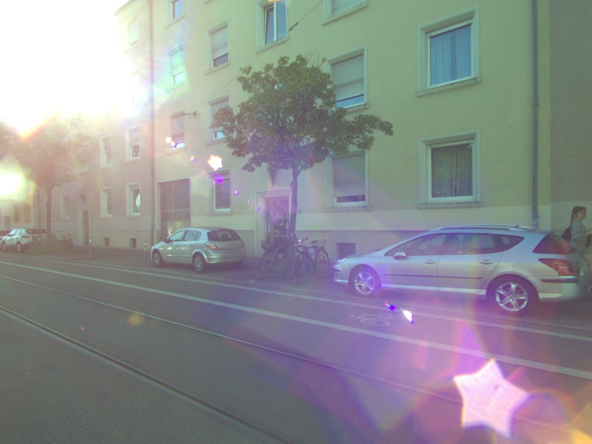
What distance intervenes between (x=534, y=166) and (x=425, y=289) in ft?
15.3

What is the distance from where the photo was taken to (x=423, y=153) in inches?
458

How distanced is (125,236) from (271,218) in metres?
11.3

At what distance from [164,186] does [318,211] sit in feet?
33.9

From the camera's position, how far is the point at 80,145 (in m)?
22.7

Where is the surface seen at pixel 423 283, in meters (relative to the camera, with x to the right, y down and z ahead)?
(2.41, 1.14, 7.65)

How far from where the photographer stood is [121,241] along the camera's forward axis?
23002mm

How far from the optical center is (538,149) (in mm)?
9725

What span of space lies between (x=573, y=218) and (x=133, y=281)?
10.6 meters

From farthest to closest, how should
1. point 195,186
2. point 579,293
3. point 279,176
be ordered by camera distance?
point 195,186 > point 279,176 > point 579,293

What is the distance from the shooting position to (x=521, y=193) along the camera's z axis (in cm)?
1005

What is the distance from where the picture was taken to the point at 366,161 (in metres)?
12.7

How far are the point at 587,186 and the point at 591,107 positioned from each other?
1.72m

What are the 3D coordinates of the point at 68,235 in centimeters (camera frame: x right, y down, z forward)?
(-1660, 97, 2805)

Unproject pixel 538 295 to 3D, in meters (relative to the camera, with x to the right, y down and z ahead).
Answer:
(3.87, 1.15, 6.53)

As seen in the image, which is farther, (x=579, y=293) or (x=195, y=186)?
(x=195, y=186)

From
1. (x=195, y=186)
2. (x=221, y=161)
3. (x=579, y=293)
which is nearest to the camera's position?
(x=579, y=293)

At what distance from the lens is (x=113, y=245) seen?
77.3ft

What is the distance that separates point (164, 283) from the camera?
34.3 ft

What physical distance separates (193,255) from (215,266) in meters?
0.91

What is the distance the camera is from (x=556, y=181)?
9590 millimetres

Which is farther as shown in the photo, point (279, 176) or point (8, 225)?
point (8, 225)
